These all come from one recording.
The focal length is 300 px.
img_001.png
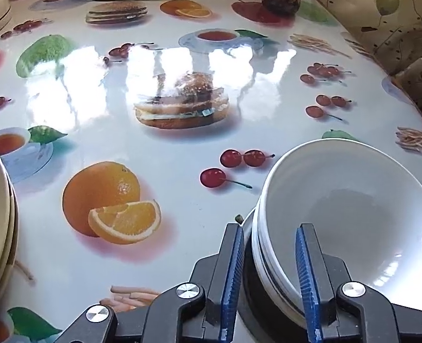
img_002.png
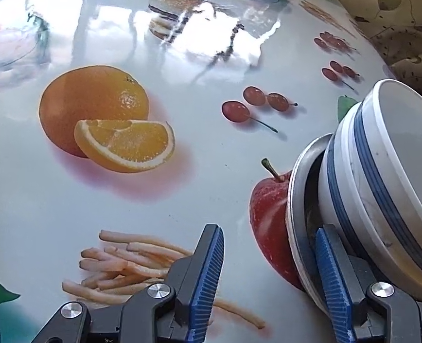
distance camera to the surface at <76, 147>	141 millimetres
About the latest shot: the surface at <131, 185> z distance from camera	144 millimetres
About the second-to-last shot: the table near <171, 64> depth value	318 millimetres
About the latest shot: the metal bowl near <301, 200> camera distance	128 millimetres
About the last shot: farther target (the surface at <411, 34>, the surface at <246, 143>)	the surface at <411, 34>
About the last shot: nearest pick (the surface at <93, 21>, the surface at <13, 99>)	the surface at <13, 99>
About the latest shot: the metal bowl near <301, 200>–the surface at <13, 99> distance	161 millimetres
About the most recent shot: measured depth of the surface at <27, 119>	135 millimetres
